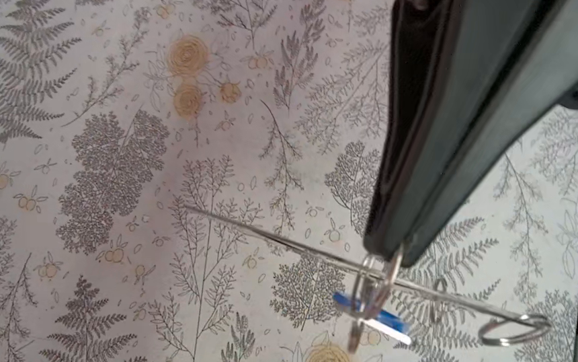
How distant is the spot at (357,258) from the spot at (328,161)? Give it in metres. Round it. Reply in plain English.
Answer:
The straight-line distance between the spot at (328,161) and the spot at (357,258) is 0.08 meters.
Measure how far the spot at (410,354) and the spot at (157,266) are from each other. Give it in metres. Round it. Reply in plain English.
Answer:
The real-world distance between the spot at (410,354) and the spot at (157,266) is approximately 0.22 meters.
In terms of depth, which comes first from the camera: the spot at (501,1) or the spot at (357,258)? Reply in plain English.
Answer:
For the spot at (501,1) versus the spot at (357,258), closer to the camera is the spot at (501,1).
depth from camera for the spot at (410,354)
Give it in metres. Round it. Reply in plain English.
Answer:
The spot at (410,354) has a depth from the camera of 0.35 meters.
i need the depth for the spot at (433,122)
Give it in metres. Round it. Reply in plain English.
Answer:
The scene depth at the spot at (433,122) is 0.09 meters.
Find the real distance, not the image one, between the spot at (162,104) and the spot at (433,122). Give it in metres. Round it. Reply in plain English.
Answer:
A string stretched from the spot at (162,104) to the spot at (433,122) would measure 0.37 meters.
What's the distance from my viewpoint to the spot at (157,266)? Give it in metres. Round it. Reply in plain English.
Answer:
Relative to the camera, the spot at (157,266) sits at a depth of 0.40 meters.
